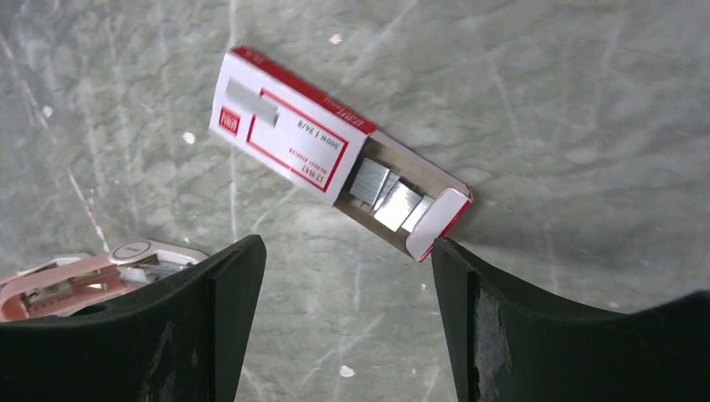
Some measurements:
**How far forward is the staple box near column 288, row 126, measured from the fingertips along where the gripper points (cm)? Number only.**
3.8

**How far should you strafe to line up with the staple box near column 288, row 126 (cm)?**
2.5 to the left

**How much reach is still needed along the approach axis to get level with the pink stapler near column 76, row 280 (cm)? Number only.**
1.7

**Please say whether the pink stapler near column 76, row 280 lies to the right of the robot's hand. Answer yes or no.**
No.

